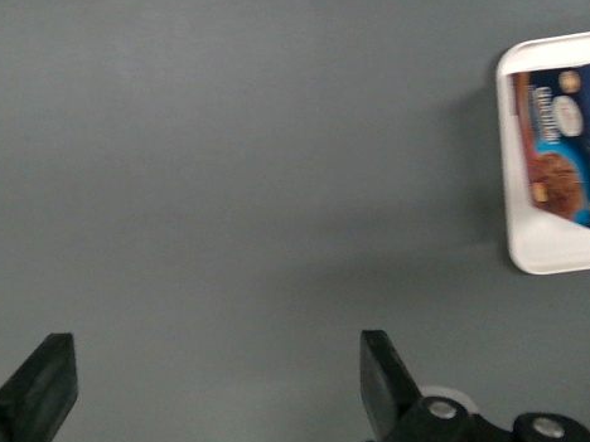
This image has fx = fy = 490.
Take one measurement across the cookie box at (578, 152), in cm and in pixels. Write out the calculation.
True span ≈ 26.3 cm
Edges: (571, 35), (586, 268)
Span in the image = √((586 − 571)² + (268 − 35)²) = 233 px
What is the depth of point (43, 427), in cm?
12.7
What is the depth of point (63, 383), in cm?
14.2
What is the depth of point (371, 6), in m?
0.542
